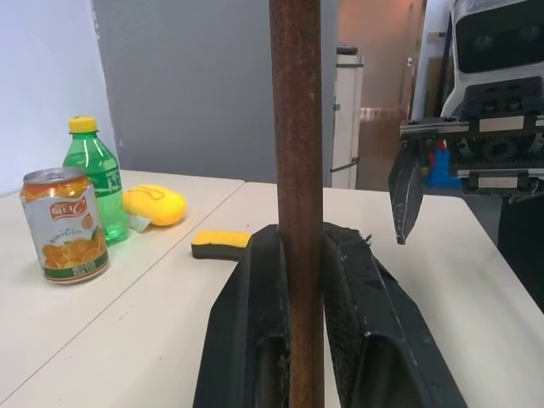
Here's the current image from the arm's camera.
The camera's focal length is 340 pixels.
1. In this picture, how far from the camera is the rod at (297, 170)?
Around 8.4 cm
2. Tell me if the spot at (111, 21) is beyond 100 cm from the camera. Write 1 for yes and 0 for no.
0
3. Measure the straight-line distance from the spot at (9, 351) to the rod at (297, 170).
Around 31.4 cm
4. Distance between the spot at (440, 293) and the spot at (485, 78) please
Around 21.9 cm
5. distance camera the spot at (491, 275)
Around 35.6 cm
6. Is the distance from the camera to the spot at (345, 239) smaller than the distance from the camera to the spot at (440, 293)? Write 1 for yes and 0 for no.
1
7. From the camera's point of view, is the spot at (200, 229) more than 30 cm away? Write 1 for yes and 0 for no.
1
